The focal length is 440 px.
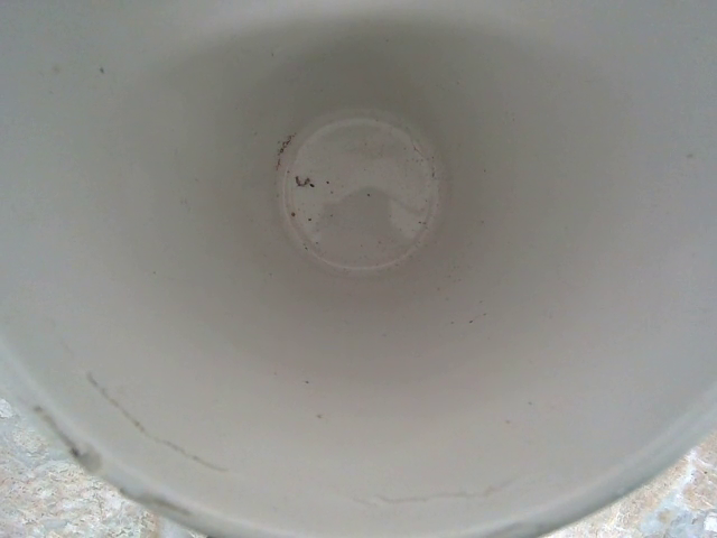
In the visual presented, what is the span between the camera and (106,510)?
15.4 centimetres

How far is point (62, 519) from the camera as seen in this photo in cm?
15.4

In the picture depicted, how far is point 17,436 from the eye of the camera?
0.154m

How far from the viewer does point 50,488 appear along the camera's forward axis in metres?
0.154
